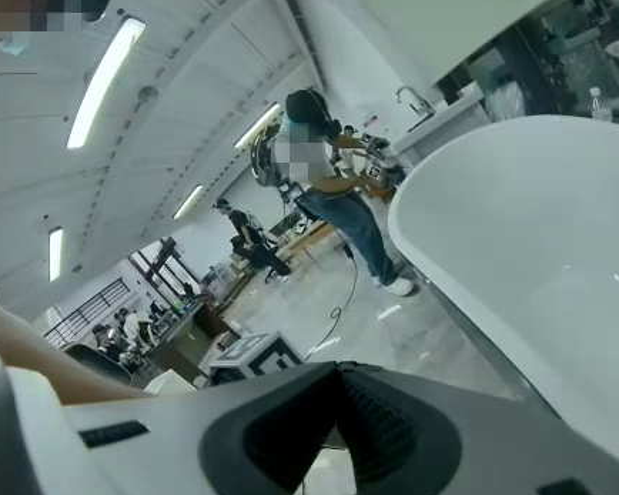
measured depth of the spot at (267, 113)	381.7 centimeters
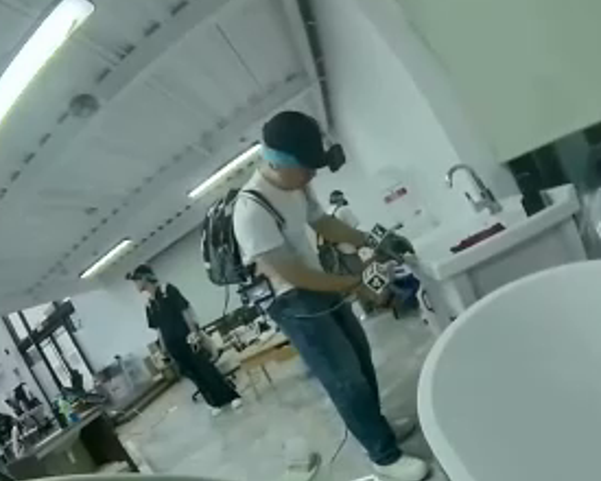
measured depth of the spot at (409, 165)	258.7 centimeters
